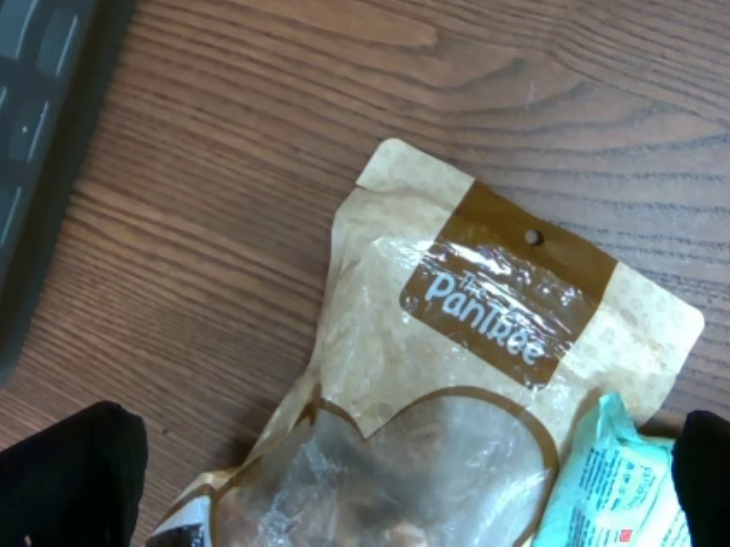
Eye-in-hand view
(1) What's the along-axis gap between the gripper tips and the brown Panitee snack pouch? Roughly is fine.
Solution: Around 0.12 meters.
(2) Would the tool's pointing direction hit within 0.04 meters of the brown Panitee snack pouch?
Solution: No.
